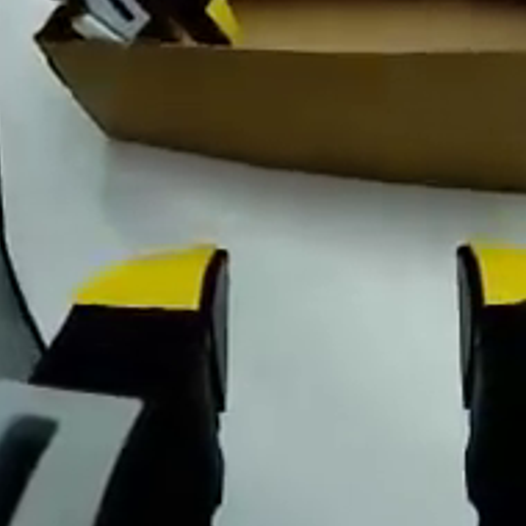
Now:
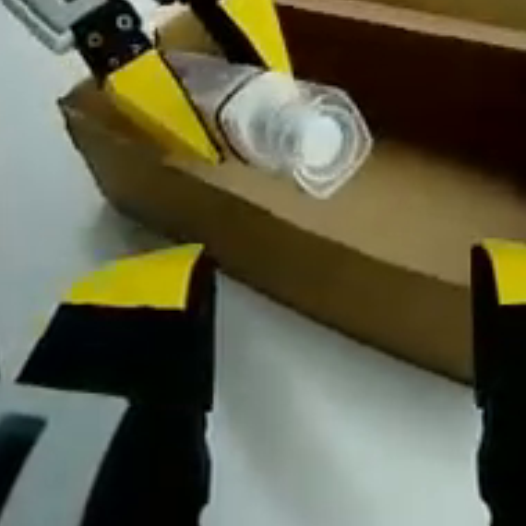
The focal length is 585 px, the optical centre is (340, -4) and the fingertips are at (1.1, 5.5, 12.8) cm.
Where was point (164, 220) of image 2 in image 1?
[166, 127]
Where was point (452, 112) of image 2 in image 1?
out of view
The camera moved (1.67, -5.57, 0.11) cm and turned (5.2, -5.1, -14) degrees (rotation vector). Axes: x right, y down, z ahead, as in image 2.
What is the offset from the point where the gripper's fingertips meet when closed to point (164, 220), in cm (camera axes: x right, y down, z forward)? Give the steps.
In image 1: (166, 127)
Lens distortion: too large to triangulate
Estimated depth ≈ 32.0 cm
Right of the camera ≈ -10.5 cm
Down from the camera ≈ 13.4 cm
Offset = (right, down, depth) - fingertips = (-10.5, 13.4, 32.0) - (1.1, 5.5, 12.8) = (-11.6, 7.9, 19.2) cm
If I closed now, would that point be between the fingertips? no
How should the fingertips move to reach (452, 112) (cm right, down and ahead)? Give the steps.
In image 1: out of view, so can't triangulate
Estimated depth ≈ 36.5 cm
Right of the camera ≈ 7.2 cm
Down from the camera ≈ 7.4 cm
Offset = (right, down, depth) - fingertips = (7.2, 7.4, 36.5) - (1.1, 5.5, 12.8) = (6.1, 1.9, 23.7) cm
If I closed now, would that point be between the fingertips? no
